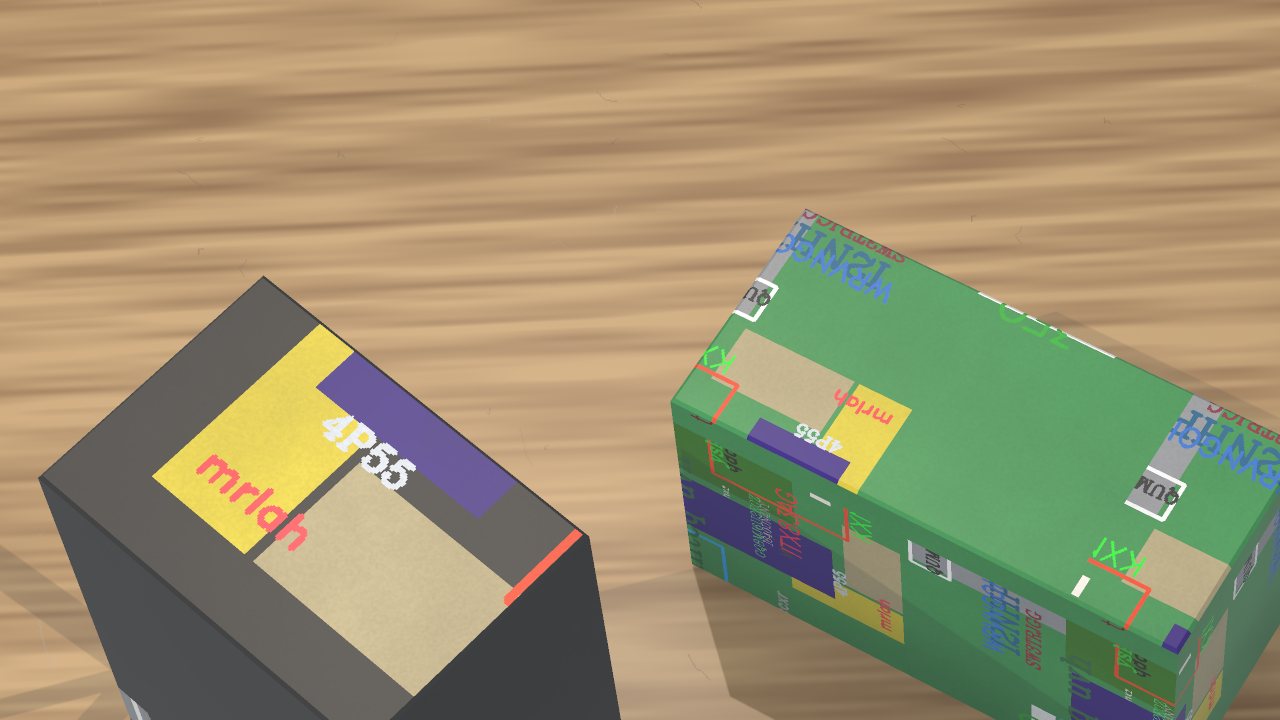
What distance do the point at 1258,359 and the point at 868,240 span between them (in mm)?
117

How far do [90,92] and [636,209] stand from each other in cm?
14.2

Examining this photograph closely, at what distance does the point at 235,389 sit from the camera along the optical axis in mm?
864

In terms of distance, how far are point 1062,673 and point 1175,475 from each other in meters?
0.052

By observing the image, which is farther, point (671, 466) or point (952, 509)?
point (671, 466)

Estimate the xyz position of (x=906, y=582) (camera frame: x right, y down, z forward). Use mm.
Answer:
(58, 48, 962)

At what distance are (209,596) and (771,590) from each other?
200 mm

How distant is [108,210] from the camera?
108.3 centimetres

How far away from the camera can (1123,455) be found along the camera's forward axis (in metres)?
0.941

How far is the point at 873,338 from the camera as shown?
96.0 cm

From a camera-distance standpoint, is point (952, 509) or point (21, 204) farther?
point (21, 204)

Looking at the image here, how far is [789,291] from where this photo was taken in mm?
968

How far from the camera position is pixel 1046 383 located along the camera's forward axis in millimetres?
951

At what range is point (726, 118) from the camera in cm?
108.4

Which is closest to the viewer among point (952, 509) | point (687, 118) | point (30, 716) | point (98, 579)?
point (98, 579)

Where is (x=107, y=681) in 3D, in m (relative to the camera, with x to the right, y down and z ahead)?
(-0.122, 0.074, 1.016)

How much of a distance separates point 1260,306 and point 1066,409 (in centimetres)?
11.4

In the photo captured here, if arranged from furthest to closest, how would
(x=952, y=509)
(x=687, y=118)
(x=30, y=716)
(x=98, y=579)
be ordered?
(x=687, y=118)
(x=30, y=716)
(x=952, y=509)
(x=98, y=579)

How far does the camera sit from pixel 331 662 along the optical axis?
831 mm

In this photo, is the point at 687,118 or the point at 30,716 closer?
the point at 30,716

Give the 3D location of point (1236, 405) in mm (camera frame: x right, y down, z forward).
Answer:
(139, 11, 1032)

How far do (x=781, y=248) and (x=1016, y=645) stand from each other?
0.332 feet

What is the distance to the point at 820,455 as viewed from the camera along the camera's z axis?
946 millimetres
